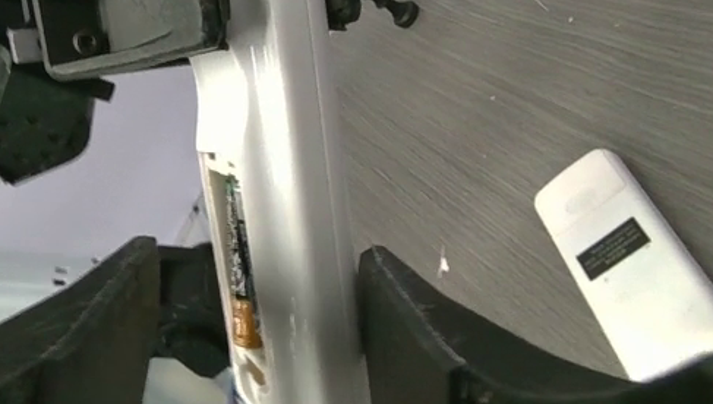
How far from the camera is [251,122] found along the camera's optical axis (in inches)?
5.05

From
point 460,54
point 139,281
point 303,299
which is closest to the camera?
point 139,281

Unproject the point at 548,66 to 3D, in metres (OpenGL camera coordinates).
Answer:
(0.129, 0.093, -0.450)

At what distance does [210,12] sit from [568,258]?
30.7cm

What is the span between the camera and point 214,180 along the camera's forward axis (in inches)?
5.92

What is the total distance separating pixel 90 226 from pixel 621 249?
2.088 ft

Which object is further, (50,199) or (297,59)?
(50,199)

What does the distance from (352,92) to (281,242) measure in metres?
0.505

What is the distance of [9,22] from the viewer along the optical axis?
0.259 m

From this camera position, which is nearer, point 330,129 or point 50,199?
point 330,129

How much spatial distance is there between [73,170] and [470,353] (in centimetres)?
73.9

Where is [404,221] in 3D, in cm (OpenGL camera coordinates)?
(3.6, -1.5, -50.9)

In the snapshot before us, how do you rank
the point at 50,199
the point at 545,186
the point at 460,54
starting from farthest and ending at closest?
the point at 50,199, the point at 460,54, the point at 545,186

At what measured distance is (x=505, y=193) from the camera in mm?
442

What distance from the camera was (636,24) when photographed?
408 mm

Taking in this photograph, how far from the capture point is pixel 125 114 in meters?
0.725

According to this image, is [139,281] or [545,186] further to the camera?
[545,186]

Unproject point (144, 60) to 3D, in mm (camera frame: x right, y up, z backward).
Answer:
(-48, 32, -138)

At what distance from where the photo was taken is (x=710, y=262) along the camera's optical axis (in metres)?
0.336

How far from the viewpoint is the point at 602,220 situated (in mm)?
366

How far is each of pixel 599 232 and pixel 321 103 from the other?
0.912 feet

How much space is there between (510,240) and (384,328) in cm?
33.0

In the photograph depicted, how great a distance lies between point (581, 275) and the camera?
365mm
